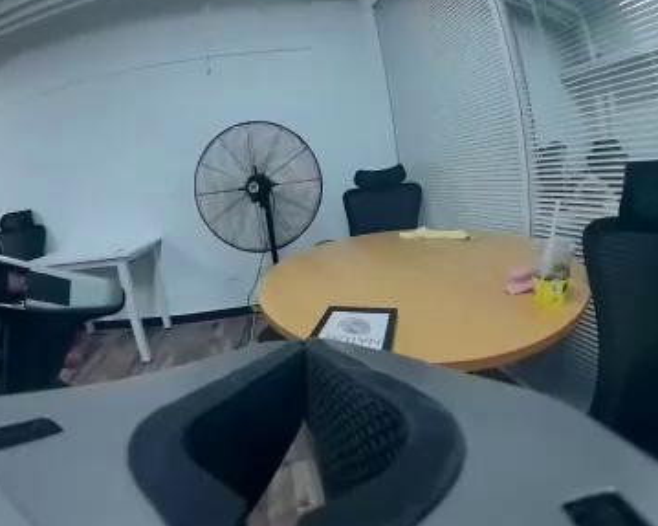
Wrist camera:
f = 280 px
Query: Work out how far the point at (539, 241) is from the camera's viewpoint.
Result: About 87.7 cm.
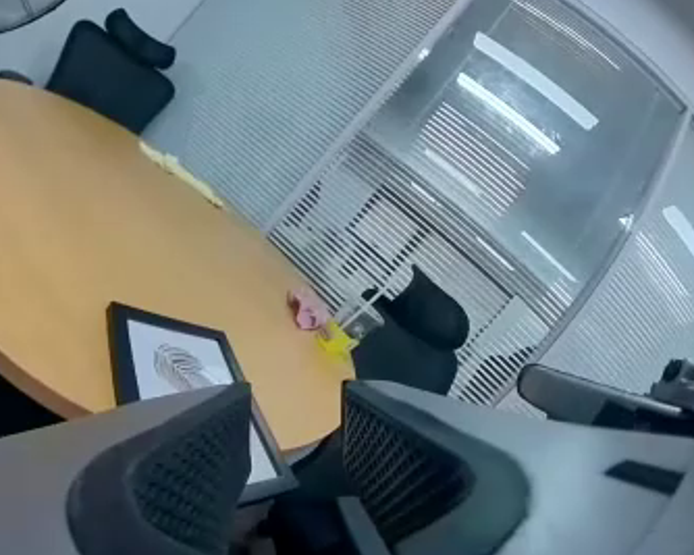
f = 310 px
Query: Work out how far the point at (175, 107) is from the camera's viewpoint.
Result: About 114.1 cm.
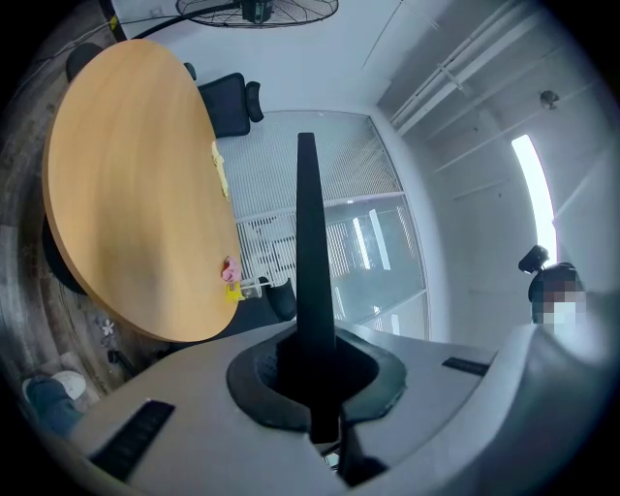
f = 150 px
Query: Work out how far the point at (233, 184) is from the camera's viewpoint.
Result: About 100.1 cm.
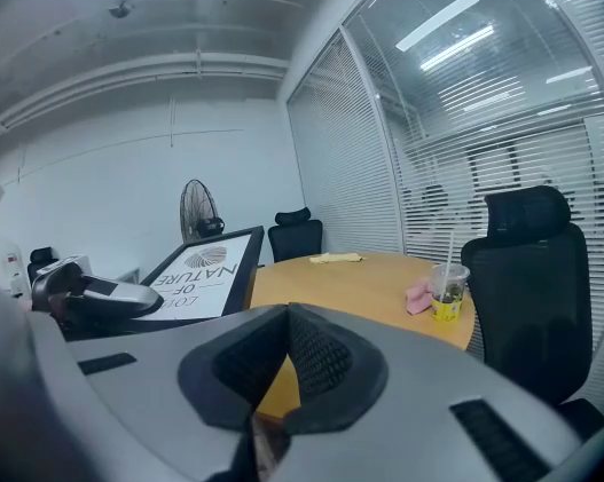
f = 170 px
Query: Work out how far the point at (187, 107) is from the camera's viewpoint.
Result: About 139.0 cm.
